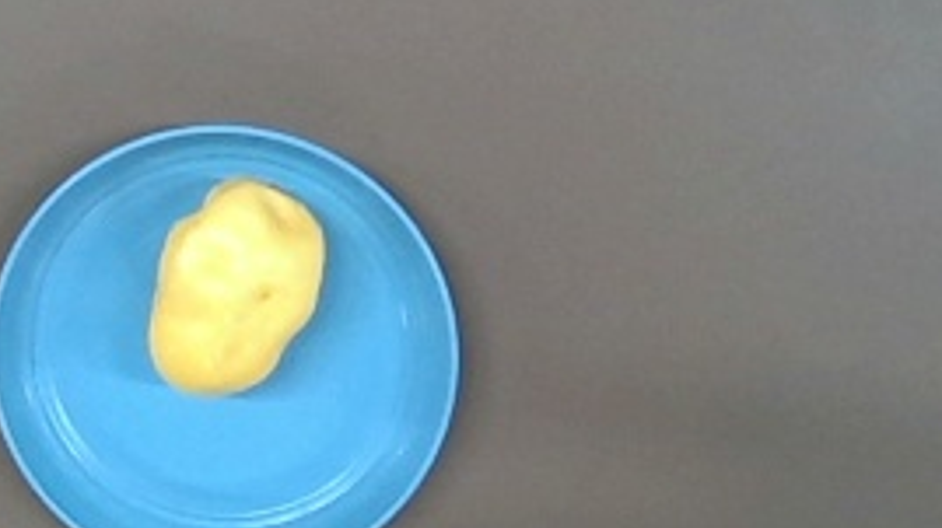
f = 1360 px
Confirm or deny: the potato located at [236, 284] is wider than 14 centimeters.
No
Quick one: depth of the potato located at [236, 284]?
Around 53.8 centimeters
